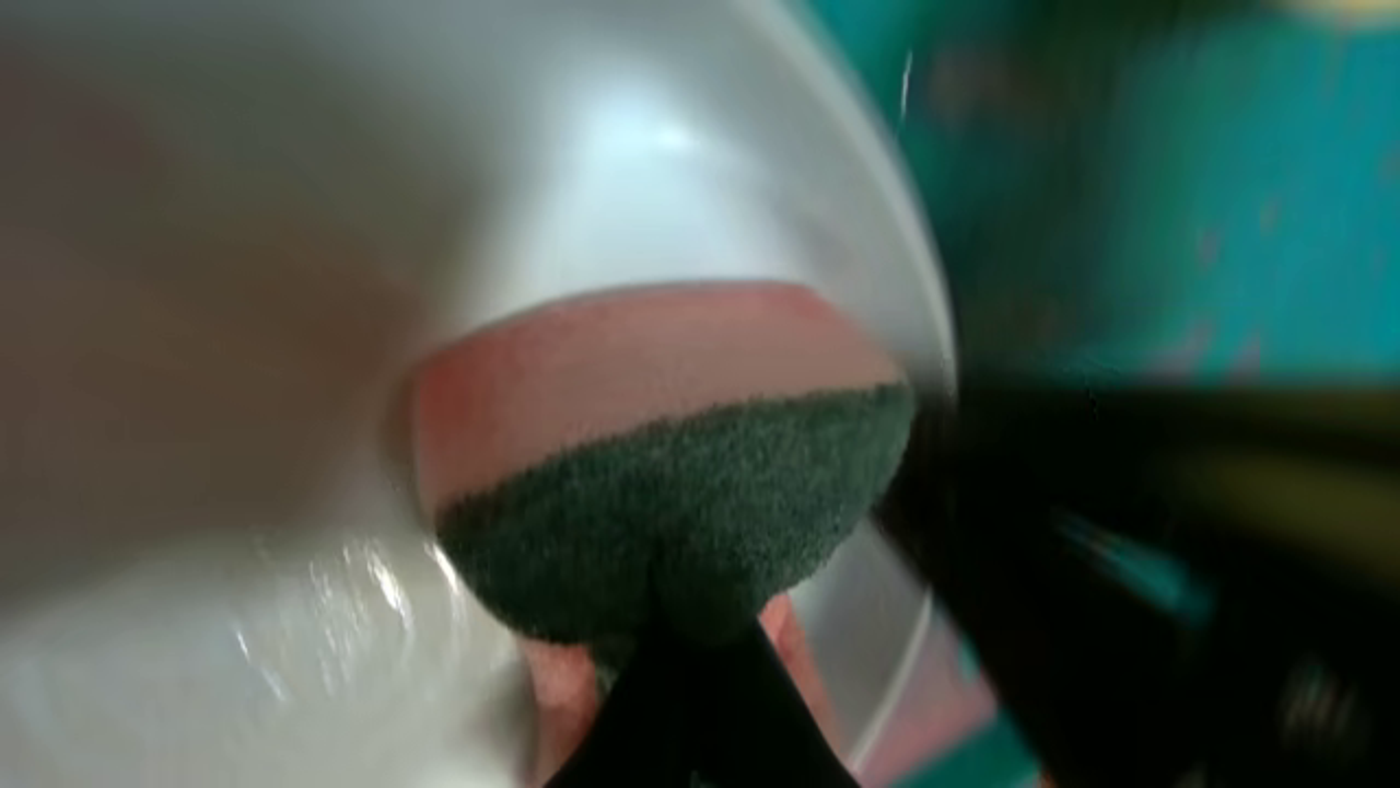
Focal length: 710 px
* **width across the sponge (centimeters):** 4
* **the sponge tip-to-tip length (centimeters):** 6
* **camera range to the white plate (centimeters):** 7
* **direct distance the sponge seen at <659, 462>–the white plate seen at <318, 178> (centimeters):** 5
